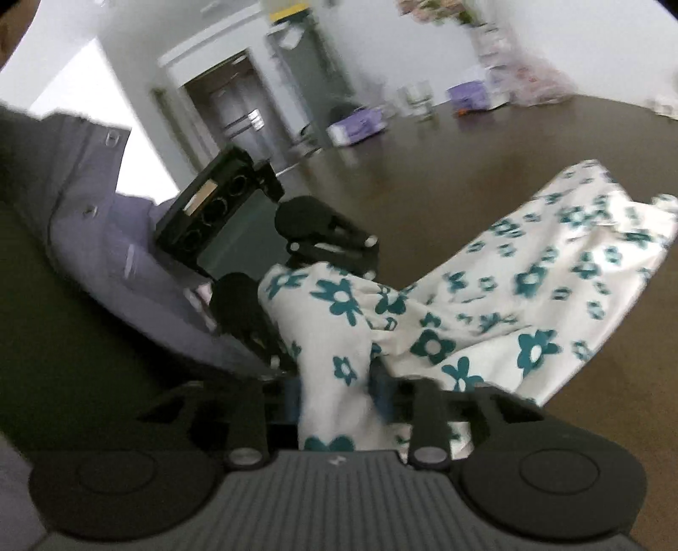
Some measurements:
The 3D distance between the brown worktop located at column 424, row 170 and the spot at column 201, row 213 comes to 37.7 centimeters.
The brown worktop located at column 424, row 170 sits 48.6 centimeters from the camera.
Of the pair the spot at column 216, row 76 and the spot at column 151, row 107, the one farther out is the spot at column 216, row 76.
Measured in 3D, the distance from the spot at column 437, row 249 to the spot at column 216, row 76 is 369.4 centimeters.
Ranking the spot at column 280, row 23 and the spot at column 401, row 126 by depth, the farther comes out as the spot at column 280, row 23.
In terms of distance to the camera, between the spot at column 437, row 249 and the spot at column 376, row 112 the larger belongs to the spot at column 376, row 112.
